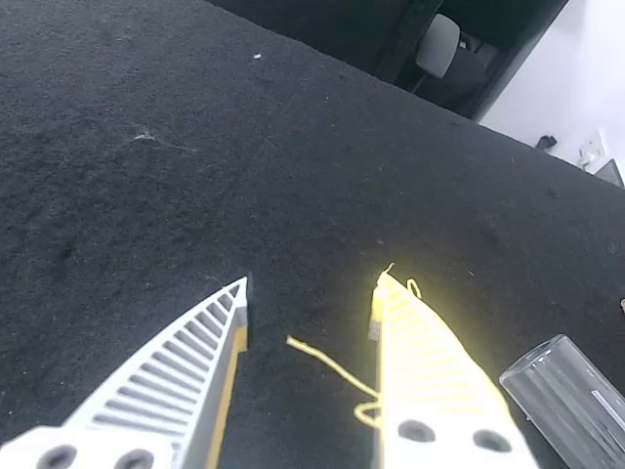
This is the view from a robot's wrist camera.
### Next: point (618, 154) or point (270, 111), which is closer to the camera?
point (270, 111)

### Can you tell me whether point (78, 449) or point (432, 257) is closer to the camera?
point (78, 449)

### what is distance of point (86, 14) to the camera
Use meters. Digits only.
0.365

